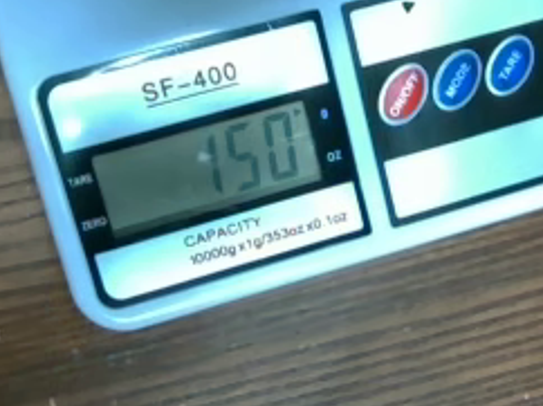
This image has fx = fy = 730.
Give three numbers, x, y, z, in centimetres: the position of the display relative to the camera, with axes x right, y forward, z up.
(-0.6, 17.6, 1.2)

